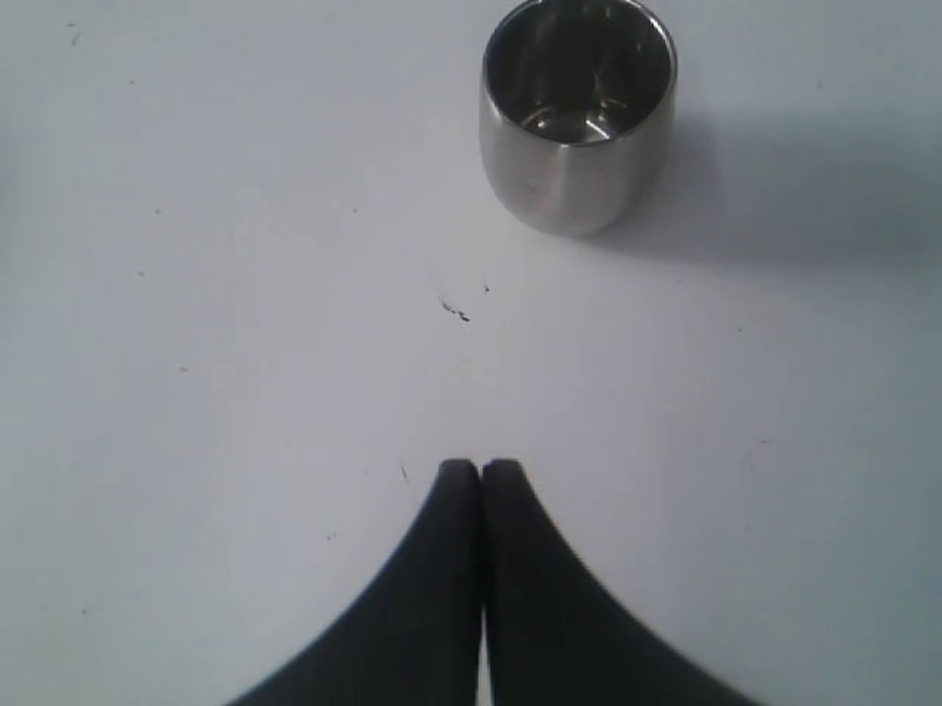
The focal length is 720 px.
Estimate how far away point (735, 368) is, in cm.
28.8
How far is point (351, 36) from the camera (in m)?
0.376
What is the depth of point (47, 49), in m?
0.392
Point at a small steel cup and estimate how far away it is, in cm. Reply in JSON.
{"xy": [580, 72], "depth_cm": 29.9}
